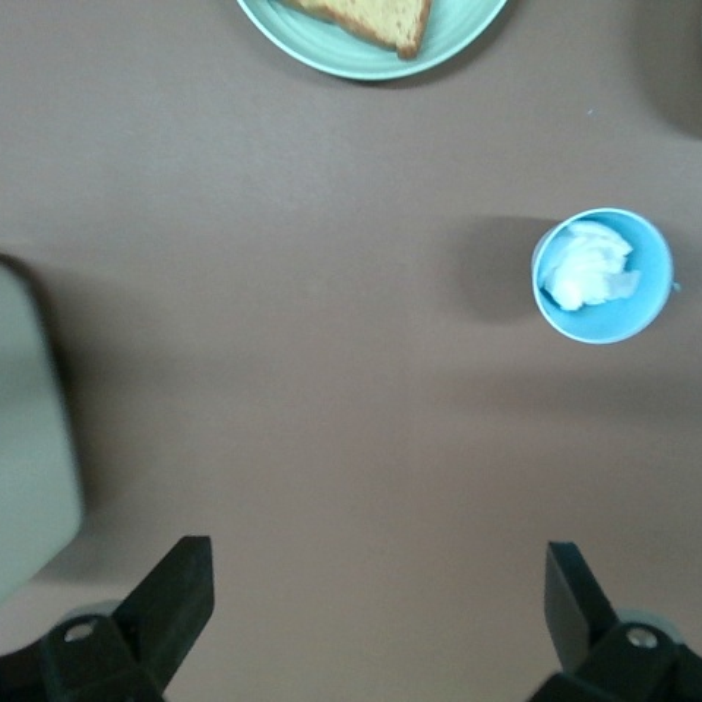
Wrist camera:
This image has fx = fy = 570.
Which side of centre, left or right, is the only one the pale blue cup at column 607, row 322 is present in?
right

Which way should the pale blue cup slide to reach the farther side edge of the photo, right or left?
left

